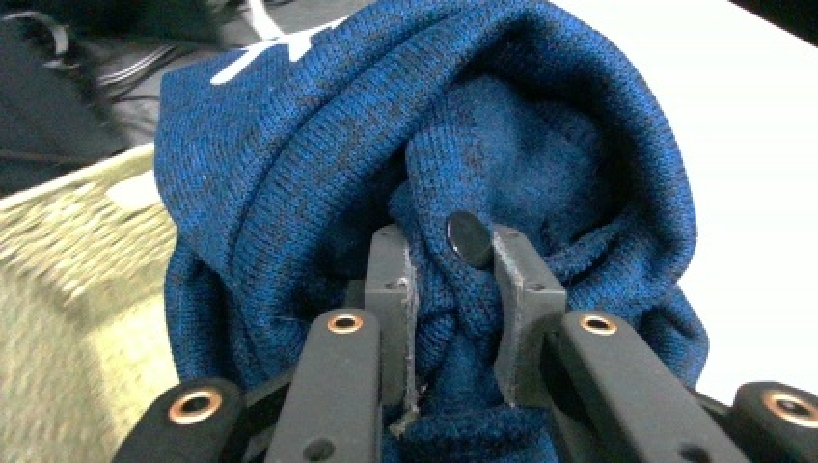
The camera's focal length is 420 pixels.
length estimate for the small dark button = 1.2 cm
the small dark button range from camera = 8.9 cm
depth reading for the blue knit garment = 9.0 cm
